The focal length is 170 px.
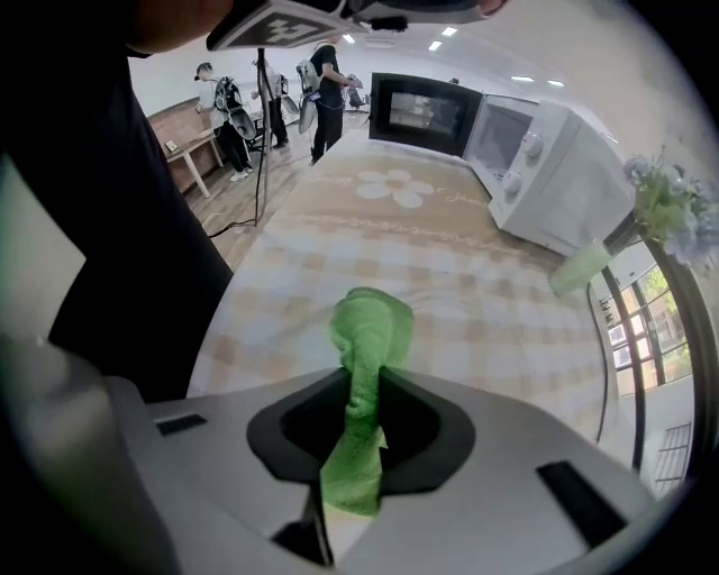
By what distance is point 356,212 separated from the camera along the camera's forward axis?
28.4cm

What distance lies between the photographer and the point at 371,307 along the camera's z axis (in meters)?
0.113

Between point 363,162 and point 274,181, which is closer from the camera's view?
point 363,162

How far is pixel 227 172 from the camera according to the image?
6.679ft

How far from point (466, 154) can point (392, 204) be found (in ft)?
1.466

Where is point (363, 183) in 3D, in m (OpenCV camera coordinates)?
(-0.001, -0.224, 0.340)

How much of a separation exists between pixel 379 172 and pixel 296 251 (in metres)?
0.301

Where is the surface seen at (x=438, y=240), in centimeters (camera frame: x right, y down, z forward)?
(12.0, -7.2, 25.6)

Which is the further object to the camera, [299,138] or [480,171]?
[299,138]

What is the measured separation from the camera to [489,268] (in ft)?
0.762

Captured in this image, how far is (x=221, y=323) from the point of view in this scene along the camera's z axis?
17.4 centimetres

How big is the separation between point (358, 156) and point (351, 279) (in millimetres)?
427

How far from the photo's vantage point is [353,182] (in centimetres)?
34.2

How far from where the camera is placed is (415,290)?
0.208 meters

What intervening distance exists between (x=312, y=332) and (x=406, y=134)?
0.668 m

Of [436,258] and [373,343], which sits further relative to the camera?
[436,258]

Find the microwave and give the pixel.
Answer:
(561,170)

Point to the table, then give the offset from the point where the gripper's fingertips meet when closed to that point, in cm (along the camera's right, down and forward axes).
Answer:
(472, 292), offset (15.5, -4.3, 10.3)

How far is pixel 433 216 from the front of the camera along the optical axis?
0.953ft
